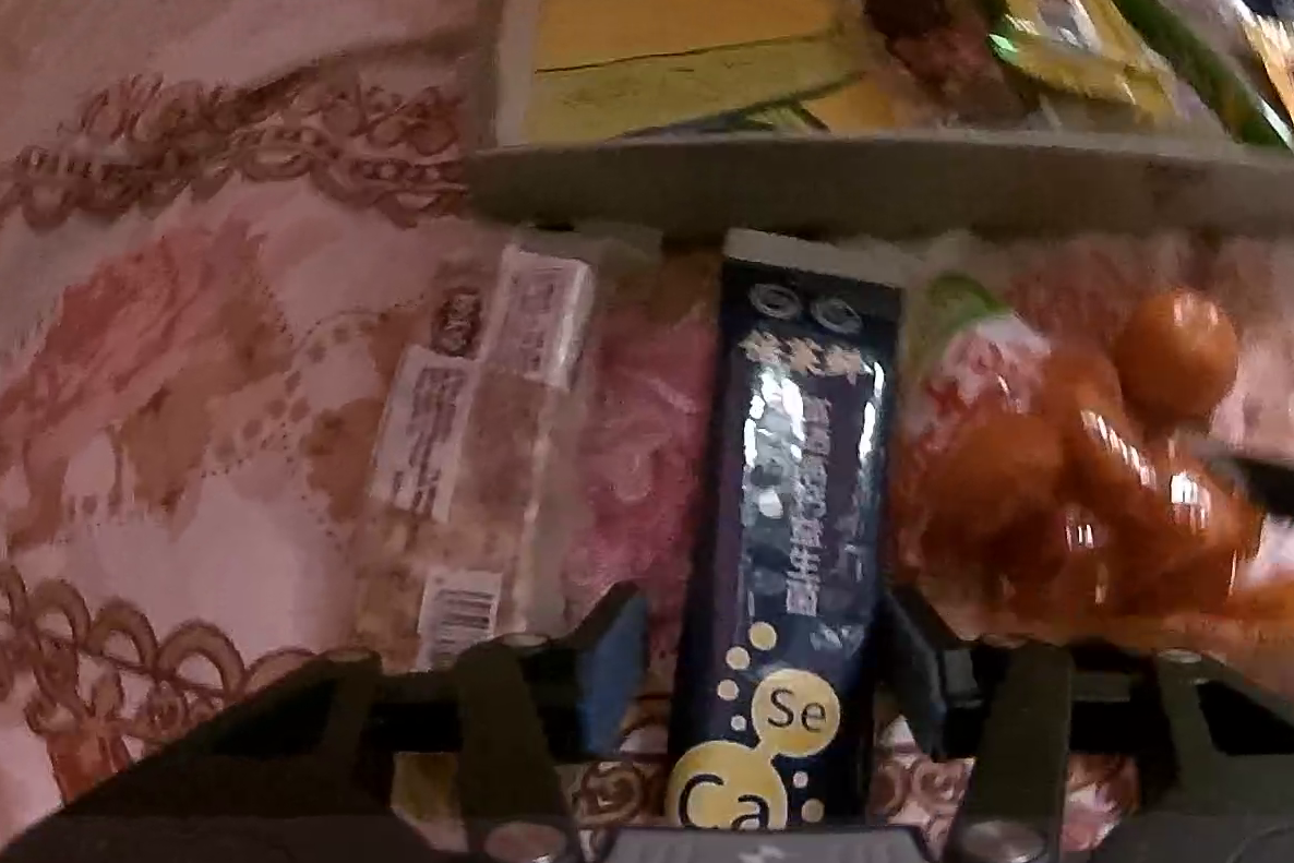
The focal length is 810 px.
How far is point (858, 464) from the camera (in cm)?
15.6
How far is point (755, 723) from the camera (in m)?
0.130
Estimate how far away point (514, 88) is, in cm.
21.2
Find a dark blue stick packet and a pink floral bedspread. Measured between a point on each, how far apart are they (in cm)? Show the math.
Dark blue stick packet: pixel (792, 516), depth ~ 14.8 cm
Pink floral bedspread: pixel (121, 355), depth ~ 17.2 cm
Offset across the image ~ 18.6 cm
Depth offset = 17.2 - 14.8 = 2.4 cm
Total distance = sqrt(offset across the image**2 + depth offset**2) = sqrt(18.6**2 + 2.4**2) = 18.8 cm
